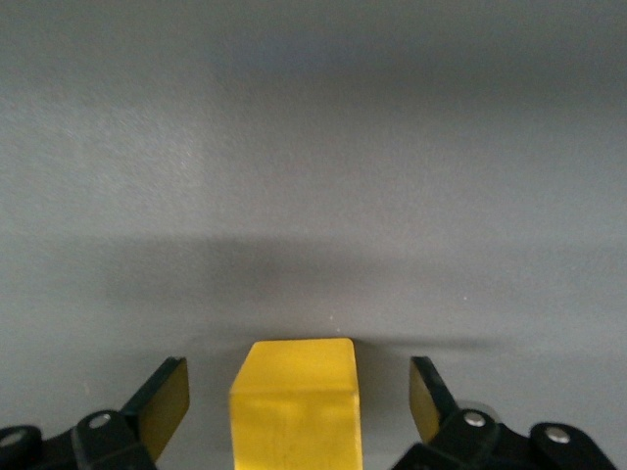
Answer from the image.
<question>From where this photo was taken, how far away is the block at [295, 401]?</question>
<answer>Around 0.135 m.</answer>
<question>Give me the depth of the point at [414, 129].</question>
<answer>That's 0.177 m.</answer>
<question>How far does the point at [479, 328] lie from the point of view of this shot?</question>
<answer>It's 0.185 m away.</answer>
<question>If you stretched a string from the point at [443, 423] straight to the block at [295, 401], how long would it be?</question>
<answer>roughly 0.051 m</answer>
